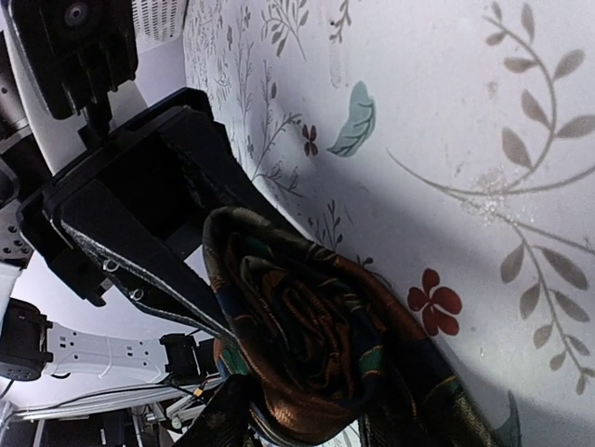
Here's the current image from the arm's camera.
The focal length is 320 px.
Can you tell me which is farther away, the point at (x=204, y=101) or the point at (x=373, y=80)?
=> the point at (x=204, y=101)
How far away from the viewer does the point at (x=93, y=223) sit?
=> 8.6 cm
Estimate the distance from the camera to the point at (x=221, y=429).
=> 6.3 cm
I'd like the distance from the camera to the point at (x=51, y=151).
=> 9.9 cm
Figure out whether the point at (x=505, y=109) or the point at (x=240, y=47) is nearer the camera.
=> the point at (x=505, y=109)
What is the direct line distance between the point at (x=240, y=47) and the point at (x=373, y=80)?
=> 12.6 cm
